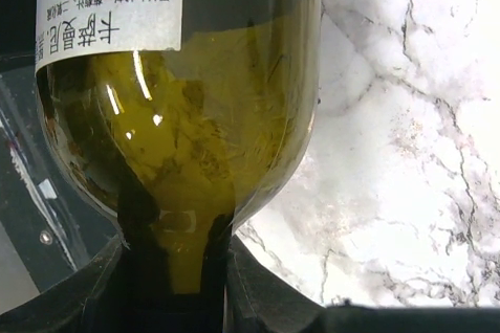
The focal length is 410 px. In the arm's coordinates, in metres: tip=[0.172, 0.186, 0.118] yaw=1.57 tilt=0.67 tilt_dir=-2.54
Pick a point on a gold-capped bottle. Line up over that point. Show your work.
Gold-capped bottle: pixel (178, 35)
Going straight down, the gripper lands at: (262, 162)
Error right in the picture: about 0.026 m (measured in the arm's xy plane; from this camera angle, the point appears left of the landing spot)
Error up in the picture: about 0.068 m
Picture right, in the arm's axes = (cos(yaw), sin(yaw)) = (cos(1.57), sin(1.57)) = (0.001, 1.000)
Picture up, in the arm's axes = (-sin(yaw), cos(yaw)) = (-1.000, 0.001)
Move = error right * picture right + error up * picture up = 0.026 * (0.001, 1.000) + 0.068 * (-1.000, 0.001) = (-0.068, 0.026) m
Goal = tip + move = (0.172, 0.186) + (-0.068, 0.026) = (0.104, 0.212) m
Length of the move = sqrt((-0.068)^2 + 0.026^2) = 0.073 m
Lined up before the move (within 0.02 m)? 0.073 >= 0.02, so no
